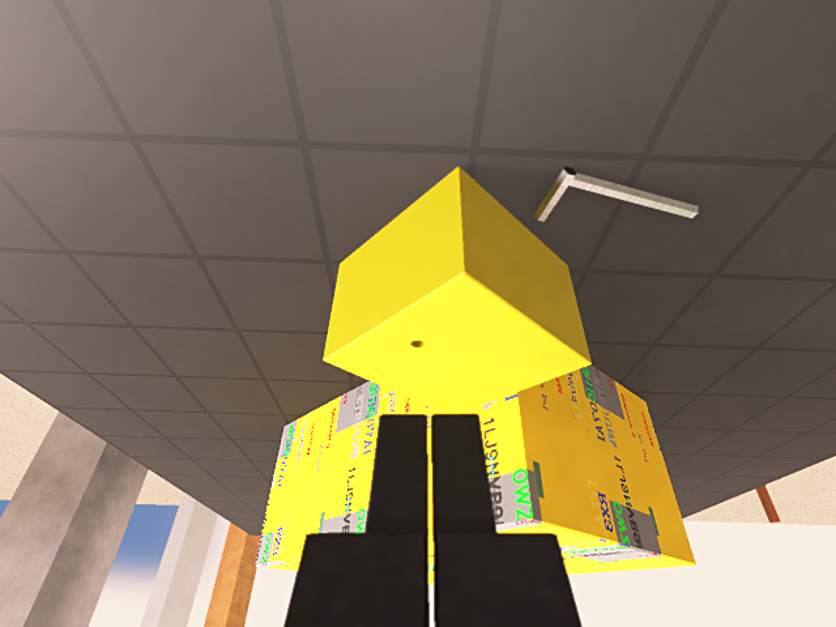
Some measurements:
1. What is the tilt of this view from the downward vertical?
About 54°
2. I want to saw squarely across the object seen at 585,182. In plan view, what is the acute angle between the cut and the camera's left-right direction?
About 75°
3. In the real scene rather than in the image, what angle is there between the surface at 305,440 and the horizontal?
About 90°
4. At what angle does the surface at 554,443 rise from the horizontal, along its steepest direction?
About 90°
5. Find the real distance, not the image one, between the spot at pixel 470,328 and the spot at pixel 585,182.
About 6 cm
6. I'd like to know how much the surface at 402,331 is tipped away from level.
About 0°
